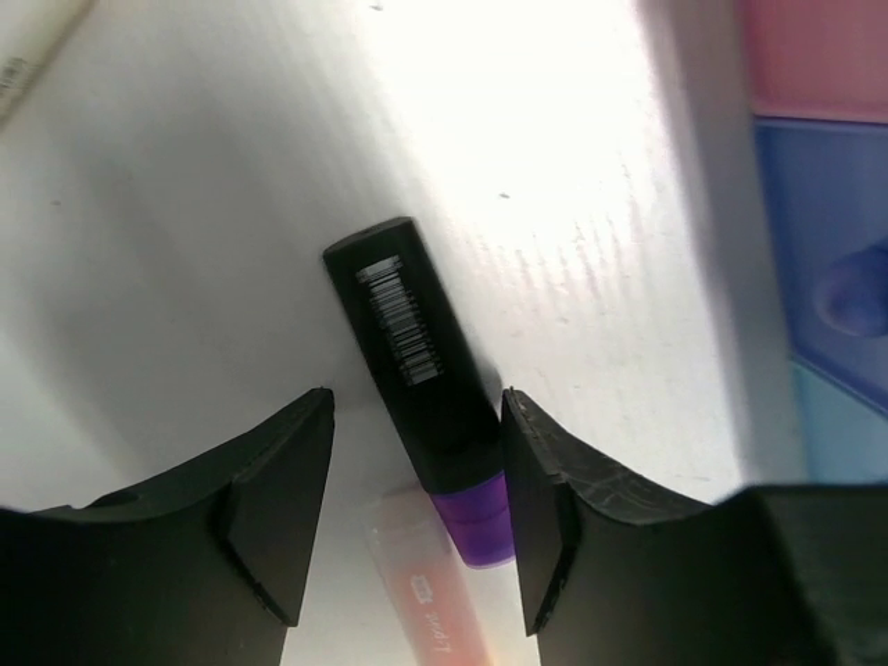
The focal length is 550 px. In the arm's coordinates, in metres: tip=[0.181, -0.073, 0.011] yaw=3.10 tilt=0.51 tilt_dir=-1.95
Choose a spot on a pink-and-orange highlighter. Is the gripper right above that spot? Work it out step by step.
Pink-and-orange highlighter: pixel (423, 604)
Where the gripper would land: (413, 399)
Error right in the picture ≈ 0.003 m
Error up in the picture ≈ -0.085 m
Picture right, in the arm's axes = (cos(yaw), sin(yaw)) = (cos(3.10), sin(3.10)) = (-0.999, 0.042)
Picture up, in the arm's axes = (-sin(yaw), cos(yaw)) = (-0.042, -0.999)
Move = error right × picture right + error up × picture up = 0.003 × (-0.999, 0.042) + (-0.085) × (-0.042, -0.999) = (0.001, 0.085) m
Goal = tip + move = (0.181, -0.073) + (0.001, 0.085) = (0.182, 0.012) m
Distance to move = √(0.001² + 0.085²) = 0.085 m
Lined up (within 0.02 m)? 0.085 ≥ 0.02, so no
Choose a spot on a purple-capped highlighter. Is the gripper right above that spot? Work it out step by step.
Purple-capped highlighter: pixel (414, 354)
Where the gripper would land: (413, 399)
Error right in the picture ≈ -0.001 m
Error up in the picture ≈ 0.017 m
Picture right, in the arm's axes = (cos(yaw), sin(yaw)) = (cos(3.10), sin(3.10)) = (-0.999, 0.042)
Picture up, in the arm's axes = (-sin(yaw), cos(yaw)) = (-0.042, -0.999)
Move = error right × picture right + error up × picture up = -0.001 × (-0.999, 0.042) + 0.017 × (-0.042, -0.999) = (0.000, -0.017) m
Goal = tip + move = (0.181, -0.073) + (0.000, -0.017) = (0.181, -0.090) m
Distance to move = √(0.000² + (-0.017)²) = 0.017 m
Lined up (within 0.02 m)? 0.017 < 0.02, so yes
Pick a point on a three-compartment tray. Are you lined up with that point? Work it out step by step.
Three-compartment tray: pixel (819, 208)
Where the gripper would land: (413, 399)
Error right in the picture ≈ 0.094 m
Error up in the picture ≈ 0.053 m
Picture right, in the arm's axes = (cos(yaw), sin(yaw)) = (cos(3.10), sin(3.10)) = (-0.999, 0.042)
Picture up, in the arm's axes = (-sin(yaw), cos(yaw)) = (-0.042, -0.999)
Move = error right × picture right + error up × picture up = 0.094 × (-0.999, 0.042) + 0.053 × (-0.042, -0.999) = (-0.096, -0.049) m
Goal = tip + move = (0.181, -0.073) + (-0.096, -0.049) = (0.085, -0.122) m
Distance to move = √((-0.096)² + (-0.049)²) = 0.108 m
Lined up (within 0.02 m)? 0.108 ≥ 0.02, so no
